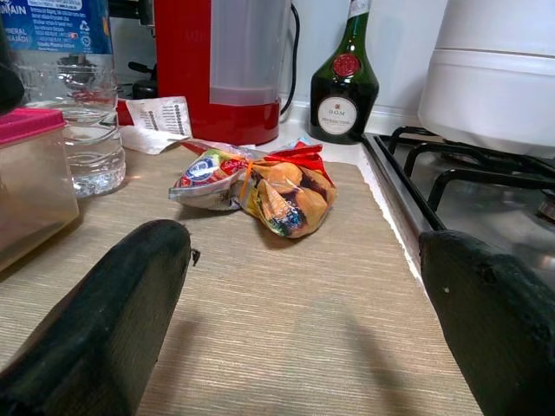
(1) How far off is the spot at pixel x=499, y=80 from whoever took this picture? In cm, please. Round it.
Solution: About 35 centimetres.
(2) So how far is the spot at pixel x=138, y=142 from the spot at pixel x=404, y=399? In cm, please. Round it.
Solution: About 35 centimetres.
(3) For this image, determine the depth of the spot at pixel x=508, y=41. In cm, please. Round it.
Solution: About 34 centimetres.
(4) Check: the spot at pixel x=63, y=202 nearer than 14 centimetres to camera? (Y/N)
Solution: N.
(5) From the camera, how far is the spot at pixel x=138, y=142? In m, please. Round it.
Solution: About 0.39 metres.
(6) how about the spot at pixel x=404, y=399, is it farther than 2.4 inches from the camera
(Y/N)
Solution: Y.
